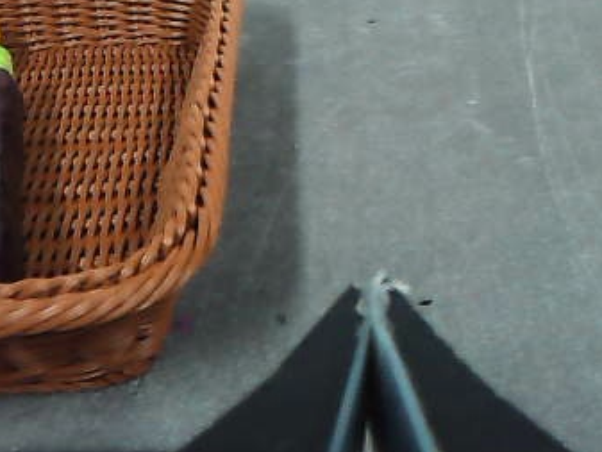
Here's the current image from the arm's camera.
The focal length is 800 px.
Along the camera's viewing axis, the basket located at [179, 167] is 276 millimetres out.
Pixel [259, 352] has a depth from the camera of 285 millimetres.
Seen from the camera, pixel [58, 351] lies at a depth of 256 millimetres.
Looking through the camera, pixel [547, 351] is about 273 millimetres away.
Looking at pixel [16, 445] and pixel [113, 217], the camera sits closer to pixel [16, 445].
